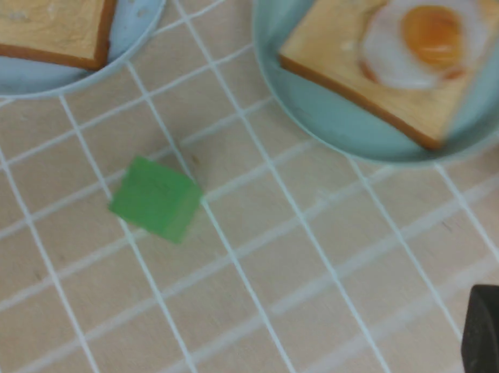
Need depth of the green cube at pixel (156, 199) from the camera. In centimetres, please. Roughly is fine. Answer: About 28 centimetres
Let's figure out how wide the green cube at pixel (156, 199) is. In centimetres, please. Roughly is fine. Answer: About 5 centimetres
